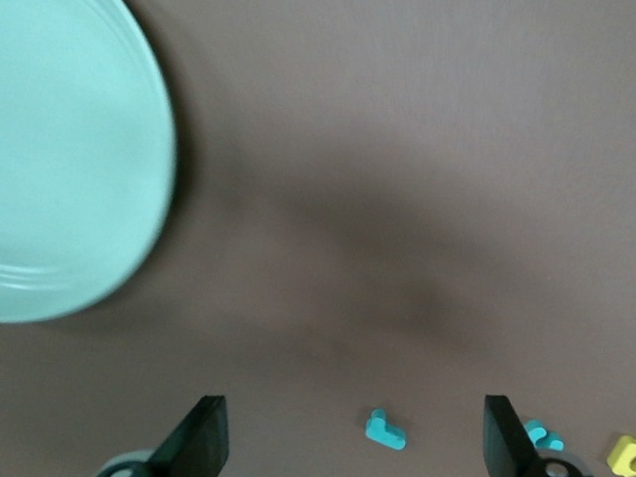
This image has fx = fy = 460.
Operator: Tell me the end-effector-frame translation to the green plate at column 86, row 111.
1: right: 5.6 in / up: 4.6 in / forward: 3.2 in
2: right: 5.6 in / down: 4.6 in / forward: 3.2 in
3: left: 5.6 in / up: 4.6 in / forward: 3.2 in
4: left: 5.6 in / down: 4.6 in / forward: 3.2 in
Robot: 3
